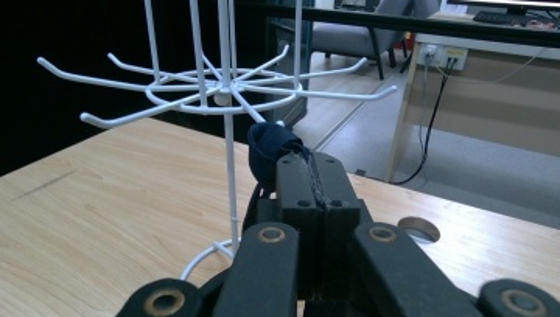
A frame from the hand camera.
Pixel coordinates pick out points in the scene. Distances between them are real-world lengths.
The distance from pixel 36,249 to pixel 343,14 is 96.6 centimetres.
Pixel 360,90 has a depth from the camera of 281.1 centimetres.
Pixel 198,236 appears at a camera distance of 38.5 centimetres.
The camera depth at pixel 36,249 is 36.0 centimetres.
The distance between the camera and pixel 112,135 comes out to 59.5 centimetres.
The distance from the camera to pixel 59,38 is 103.0 centimetres.
